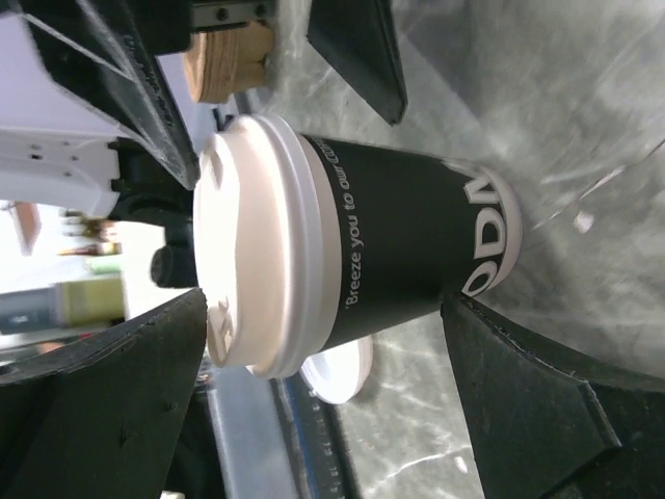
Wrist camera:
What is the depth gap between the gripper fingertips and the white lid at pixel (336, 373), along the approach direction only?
4.7 centimetres

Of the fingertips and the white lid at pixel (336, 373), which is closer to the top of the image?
The fingertips

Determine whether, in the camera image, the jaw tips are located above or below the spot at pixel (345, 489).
Above

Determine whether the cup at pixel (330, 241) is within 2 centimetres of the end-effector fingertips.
No

